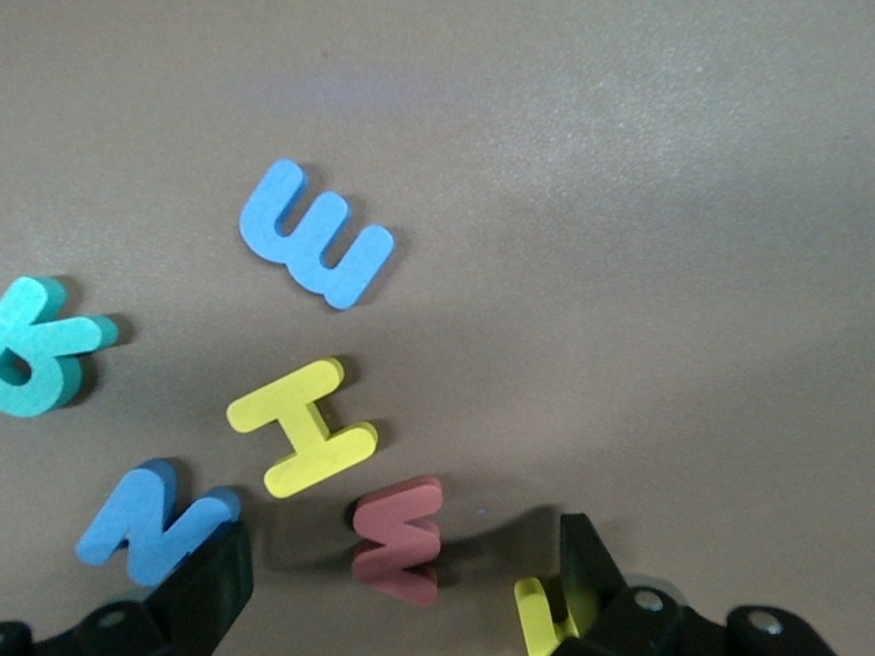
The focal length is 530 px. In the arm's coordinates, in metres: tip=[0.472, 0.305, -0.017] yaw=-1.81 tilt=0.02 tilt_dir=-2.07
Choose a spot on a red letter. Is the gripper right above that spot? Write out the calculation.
Red letter: pixel (397, 525)
Going straight down, the gripper lands at: (405, 522)
Error right in the picture ~ -0.001 m
Error up in the picture ~ 0.009 m
Picture right, in the arm's axes = (cos(yaw), sin(yaw)) = (cos(-1.81), sin(-1.81)) = (-0.237, -0.972)
Picture up, in the arm's axes = (-sin(yaw), cos(yaw)) = (0.972, -0.237)
Move = error right * picture right + error up * picture up = -0.001 * (-0.237, -0.972) + 0.009 * (0.972, -0.237) = (0.009, -0.001) m
Goal = tip + move = (0.472, 0.305) + (0.009, -0.001) = (0.481, 0.304) m
Distance to move = sqrt(0.009**2 + (-0.001)**2) = 0.009 m
Lined up (within 0.02 m)? 0.009 < 0.02, so yes
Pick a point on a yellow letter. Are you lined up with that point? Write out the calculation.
Yellow letter: pixel (540, 614)
Going straight down, the gripper lands at: (405, 522)
Error right in the picture ~ 0.039 m
Error up in the picture ~ -0.019 m
Picture right, in the arm's axes = (cos(yaw), sin(yaw)) = (cos(-1.81), sin(-1.81)) = (-0.237, -0.972)
Picture up, in the arm's axes = (-sin(yaw), cos(yaw)) = (0.972, -0.237)
Move = error right * picture right + error up * picture up = 0.039 * (-0.237, -0.972) + (-0.019) * (0.972, -0.237) = (-0.028, -0.033) m
Goal = tip + move = (0.472, 0.305) + (-0.028, -0.033) = (0.444, 0.272) m
Distance to move = sqrt((-0.028)**2 + (-0.033)**2) = 0.043 m
Lined up (within 0.02 m)? 0.043 >= 0.02, so no
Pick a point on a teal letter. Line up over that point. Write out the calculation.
Teal letter: pixel (41, 360)
Going straight down, the gripper lands at: (405, 522)
Error right in the picture ~ -0.092 m
Error up in the picture ~ 0.057 m
Picture right, in the arm's axes = (cos(yaw), sin(yaw)) = (cos(-1.81), sin(-1.81)) = (-0.237, -0.972)
Picture up, in the arm's axes = (-sin(yaw), cos(yaw)) = (0.972, -0.237)
Move = error right * picture right + error up * picture up = -0.092 * (-0.237, -0.972) + 0.057 * (0.972, -0.237) = (0.077, 0.076) m
Goal = tip + move = (0.472, 0.305) + (0.077, 0.076) = (0.549, 0.381) m
Distance to move = sqrt(0.077**2 + 0.076**2) = 0.108 m
Lined up already (within 0.02 m)? 0.108 >= 0.02, so no
